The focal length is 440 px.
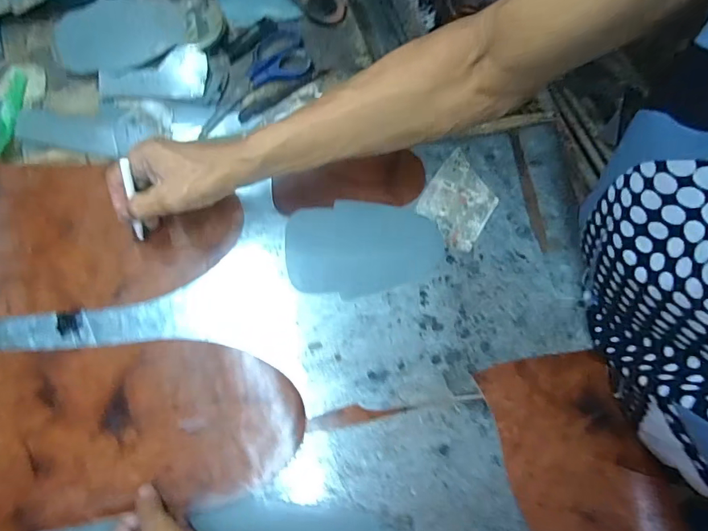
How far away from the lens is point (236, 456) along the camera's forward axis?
392 millimetres

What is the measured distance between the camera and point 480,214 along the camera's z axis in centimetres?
49.1

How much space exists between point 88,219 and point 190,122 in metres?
0.17

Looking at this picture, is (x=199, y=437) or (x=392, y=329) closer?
(x=199, y=437)

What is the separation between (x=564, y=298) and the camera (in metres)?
0.47

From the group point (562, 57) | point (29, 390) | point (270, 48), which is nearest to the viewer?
point (562, 57)

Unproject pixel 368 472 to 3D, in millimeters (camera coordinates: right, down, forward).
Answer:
(13, 198, 405)

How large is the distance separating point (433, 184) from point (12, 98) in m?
0.51

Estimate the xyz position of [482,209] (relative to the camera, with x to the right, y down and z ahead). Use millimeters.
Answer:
(136, -59, 493)

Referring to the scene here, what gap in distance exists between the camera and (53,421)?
38.4 cm

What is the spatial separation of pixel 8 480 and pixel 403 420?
1.233 feet

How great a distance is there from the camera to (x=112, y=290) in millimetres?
430

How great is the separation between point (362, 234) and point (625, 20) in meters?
0.27

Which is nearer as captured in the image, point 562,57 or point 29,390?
point 562,57

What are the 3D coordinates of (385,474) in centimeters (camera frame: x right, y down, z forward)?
(2.9, 20.0, 40.6)

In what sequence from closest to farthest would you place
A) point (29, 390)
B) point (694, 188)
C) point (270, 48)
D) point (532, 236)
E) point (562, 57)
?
point (694, 188)
point (562, 57)
point (29, 390)
point (532, 236)
point (270, 48)

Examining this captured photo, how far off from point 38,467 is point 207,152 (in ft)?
1.10

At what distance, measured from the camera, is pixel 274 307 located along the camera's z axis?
0.44m

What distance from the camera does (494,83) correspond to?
1.224ft

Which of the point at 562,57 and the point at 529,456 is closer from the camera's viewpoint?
the point at 562,57

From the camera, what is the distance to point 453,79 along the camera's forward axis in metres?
0.37

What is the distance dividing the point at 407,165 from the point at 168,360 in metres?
0.33

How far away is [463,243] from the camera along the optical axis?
0.48 m
